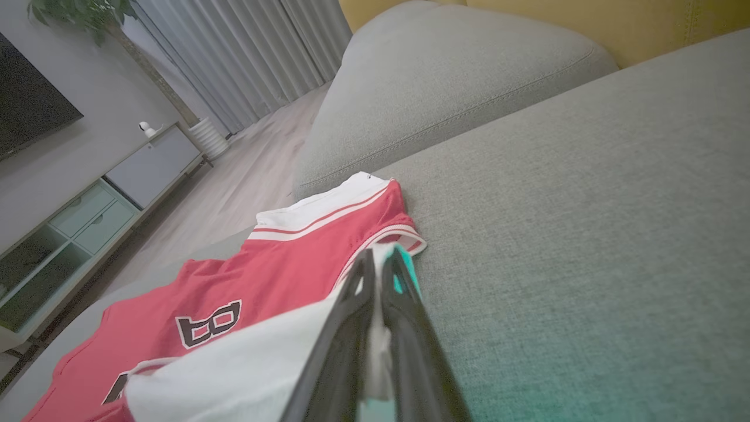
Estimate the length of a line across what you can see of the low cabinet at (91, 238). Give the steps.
Actual size ≈ 36.7 cm
Opposite edges: (61, 208), (108, 256)
Apparent size = √((108 − 61)² + (256 − 208)²) = 67 px
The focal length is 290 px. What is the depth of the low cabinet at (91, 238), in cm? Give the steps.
Distance from the camera = focal length × actual size / apparent size = 290 × 36.7 / 67 = 158.9 cm
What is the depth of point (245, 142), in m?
2.953
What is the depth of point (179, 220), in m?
1.993
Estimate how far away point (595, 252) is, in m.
0.131
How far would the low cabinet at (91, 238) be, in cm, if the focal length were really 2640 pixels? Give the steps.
Distance from the camera = focal length × actual size / apparent size = 2640 × 36.7 / 67 = 1446.1 cm
